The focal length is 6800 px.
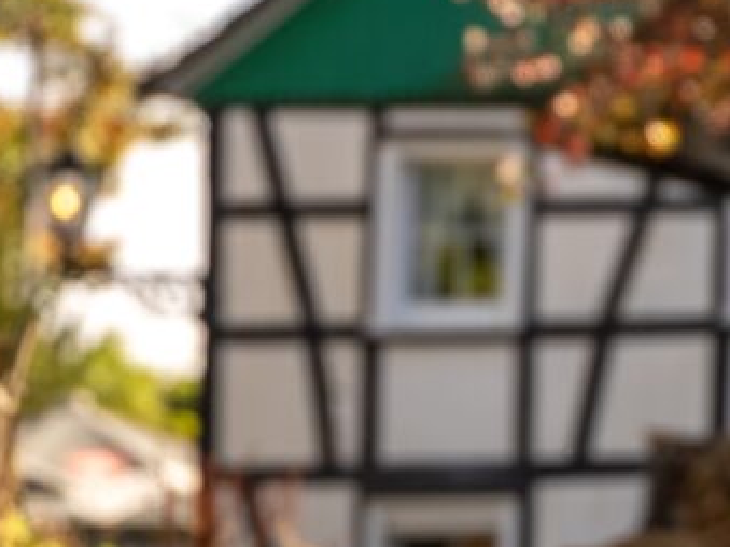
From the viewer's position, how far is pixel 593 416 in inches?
2202

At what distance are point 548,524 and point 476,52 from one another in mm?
8795

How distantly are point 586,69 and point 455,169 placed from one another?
47.0 feet

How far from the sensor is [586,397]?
183ft

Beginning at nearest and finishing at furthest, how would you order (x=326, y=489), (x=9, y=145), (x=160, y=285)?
1. (x=160, y=285)
2. (x=326, y=489)
3. (x=9, y=145)

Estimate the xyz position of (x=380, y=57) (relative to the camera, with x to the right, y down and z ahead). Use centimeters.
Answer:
(12, -178, 5593)

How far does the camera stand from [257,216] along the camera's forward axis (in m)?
56.2

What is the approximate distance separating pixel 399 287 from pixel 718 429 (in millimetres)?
2888

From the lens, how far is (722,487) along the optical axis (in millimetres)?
49700

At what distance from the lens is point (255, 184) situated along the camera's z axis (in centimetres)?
5635

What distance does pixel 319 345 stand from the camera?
55782 mm

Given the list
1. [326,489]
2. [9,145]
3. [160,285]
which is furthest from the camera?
[9,145]

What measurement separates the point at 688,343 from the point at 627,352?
55cm

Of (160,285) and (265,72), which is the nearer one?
(160,285)

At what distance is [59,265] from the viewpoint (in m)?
40.5

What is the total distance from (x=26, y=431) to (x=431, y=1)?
17277 millimetres

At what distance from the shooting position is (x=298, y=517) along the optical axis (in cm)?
5504

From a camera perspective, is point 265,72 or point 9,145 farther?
point 9,145

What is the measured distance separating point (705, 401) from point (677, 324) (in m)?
0.68

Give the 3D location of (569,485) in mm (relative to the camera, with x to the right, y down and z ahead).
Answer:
(1681, 1743, 55860)

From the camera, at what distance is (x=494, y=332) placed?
55802 mm

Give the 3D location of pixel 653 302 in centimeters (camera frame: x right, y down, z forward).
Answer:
(238, 24, 5615)

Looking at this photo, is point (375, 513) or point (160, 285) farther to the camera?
point (375, 513)
